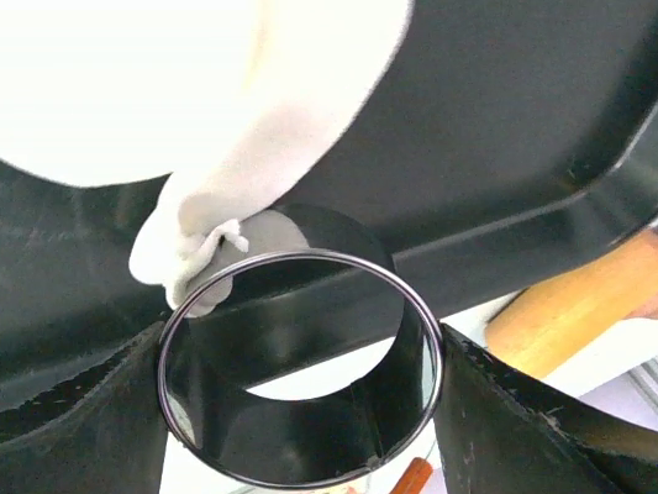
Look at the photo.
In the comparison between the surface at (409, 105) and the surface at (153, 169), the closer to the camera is the surface at (153, 169).
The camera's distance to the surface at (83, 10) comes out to 9.4 cm.
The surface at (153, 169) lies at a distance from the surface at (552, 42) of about 11.7 cm.
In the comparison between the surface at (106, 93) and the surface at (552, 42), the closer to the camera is the surface at (106, 93).
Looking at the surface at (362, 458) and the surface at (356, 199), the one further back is the surface at (356, 199).
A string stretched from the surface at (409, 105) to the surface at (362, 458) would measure 9.6 cm.
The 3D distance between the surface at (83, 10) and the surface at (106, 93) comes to 1.7 cm.
